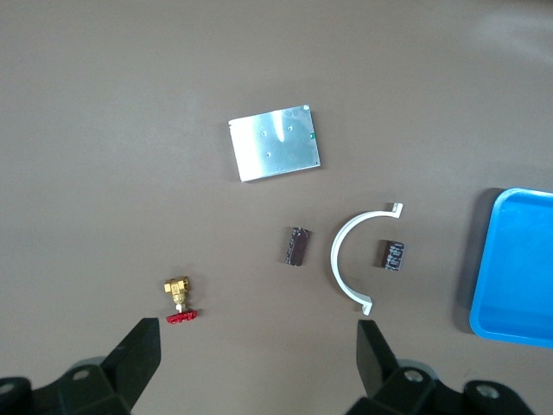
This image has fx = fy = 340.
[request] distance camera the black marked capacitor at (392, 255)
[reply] 562 mm
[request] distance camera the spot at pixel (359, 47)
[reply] 558 mm
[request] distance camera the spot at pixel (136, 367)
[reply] 128 mm
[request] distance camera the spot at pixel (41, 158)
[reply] 572 mm
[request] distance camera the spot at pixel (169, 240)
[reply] 587 mm
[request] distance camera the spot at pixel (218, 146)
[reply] 572 mm
